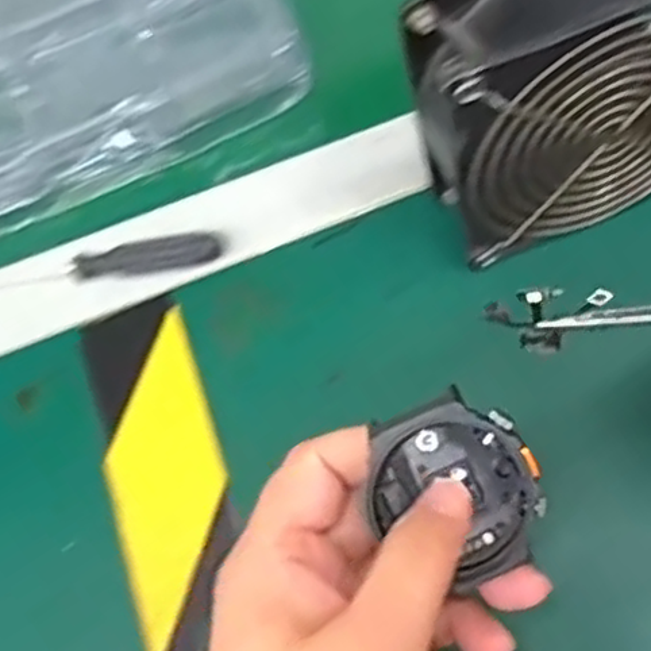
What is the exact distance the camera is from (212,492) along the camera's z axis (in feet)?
1.122

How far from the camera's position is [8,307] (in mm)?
390

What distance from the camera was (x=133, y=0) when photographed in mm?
440

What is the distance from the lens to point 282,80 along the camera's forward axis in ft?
1.346

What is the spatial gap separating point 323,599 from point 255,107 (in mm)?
255

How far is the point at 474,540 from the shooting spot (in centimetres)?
24.7

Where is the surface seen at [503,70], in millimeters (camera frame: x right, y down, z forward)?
(55, -78, 252)

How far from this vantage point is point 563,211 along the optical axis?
32.7 cm

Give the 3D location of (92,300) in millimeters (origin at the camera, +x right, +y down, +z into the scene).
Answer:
(-92, -12, 383)

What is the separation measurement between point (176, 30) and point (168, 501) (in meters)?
0.228

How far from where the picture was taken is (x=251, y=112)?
414 millimetres

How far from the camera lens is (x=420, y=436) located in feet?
0.811

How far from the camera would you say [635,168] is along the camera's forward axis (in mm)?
317

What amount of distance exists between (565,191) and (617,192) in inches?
1.07

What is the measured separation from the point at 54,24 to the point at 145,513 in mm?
243

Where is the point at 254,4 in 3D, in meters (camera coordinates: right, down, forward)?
(-0.032, -0.159, 0.429)

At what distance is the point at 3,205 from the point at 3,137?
3.2cm
